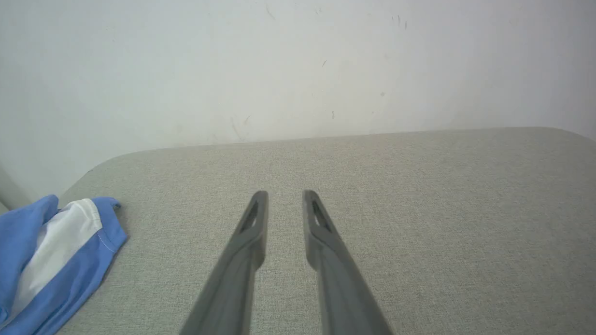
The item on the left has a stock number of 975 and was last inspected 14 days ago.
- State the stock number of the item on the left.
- The stock number of the item on the left is 975.
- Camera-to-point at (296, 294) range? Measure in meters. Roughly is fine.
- 0.22 m
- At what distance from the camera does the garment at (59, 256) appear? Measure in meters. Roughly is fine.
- 0.23 m
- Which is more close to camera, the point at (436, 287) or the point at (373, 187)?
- The point at (436, 287)
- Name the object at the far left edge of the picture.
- A blue and white piece of fabric
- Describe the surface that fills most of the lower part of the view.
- A flat, speckled grey-beige surface
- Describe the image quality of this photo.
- The photo is somewhat hazy and low in contrast, with soft detail.
